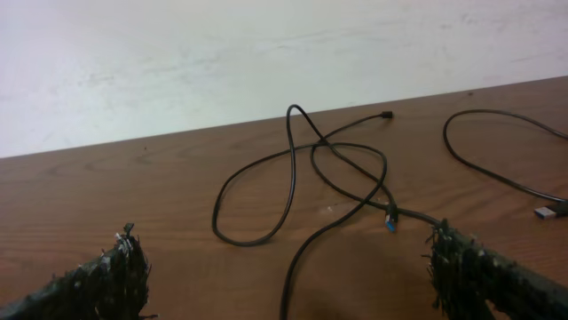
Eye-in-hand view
Q1. What's the distance from my viewpoint to the point at [353, 268] in centimetres? Answer in JSON.
A1. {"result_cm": 28.2}

Q2. is the point at [272, 132] closer than 100 centimeters to the camera
Answer in JSON.
A2. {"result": true}

Q3. For my depth test, please say which of the point at [132, 48] and the point at [524, 194] is the farther object. Answer in JSON.
A3. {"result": "point at [132, 48]"}

Q4. How far is the point at [564, 190] from me, looking through this camera in centimetres? Answer in JSON.
A4. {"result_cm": 32.4}

Q5. Give me the depth of the point at [160, 140]. Give it in centimetres. Answer in JSON.
A5. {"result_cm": 61.7}

